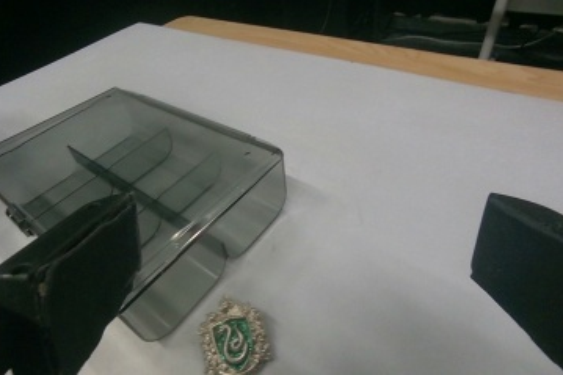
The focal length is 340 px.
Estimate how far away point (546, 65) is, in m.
1.438
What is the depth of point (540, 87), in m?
0.334
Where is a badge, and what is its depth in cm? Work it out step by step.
Pixel: (234, 336)
Endpoints: (202, 342), (266, 332)
Size in the image = √((266 - 202)² + (342 - 332)²) = 65 px
Actual size ≈ 3.2 cm
Depth = focal length · actual size / size in the image = 340 · 3.2 / 65 = 16.7 cm
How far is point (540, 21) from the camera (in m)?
1.586
